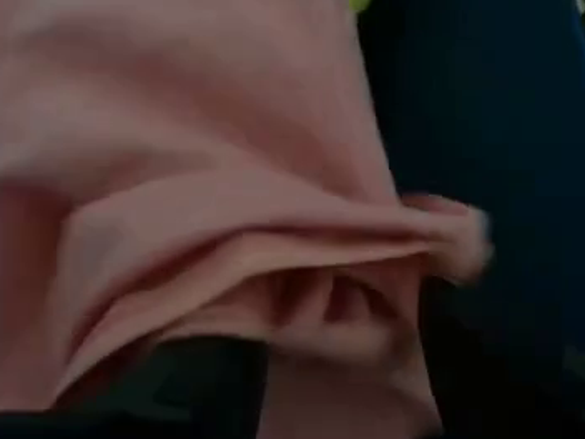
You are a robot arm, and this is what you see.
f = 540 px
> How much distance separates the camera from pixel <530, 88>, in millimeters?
182 millimeters
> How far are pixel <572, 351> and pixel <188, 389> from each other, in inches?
2.0 inches
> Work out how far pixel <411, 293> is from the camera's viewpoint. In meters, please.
0.115 meters
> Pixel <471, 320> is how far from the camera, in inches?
3.3 inches
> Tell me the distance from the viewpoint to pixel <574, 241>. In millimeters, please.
155 millimeters
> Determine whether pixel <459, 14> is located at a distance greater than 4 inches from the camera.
Yep
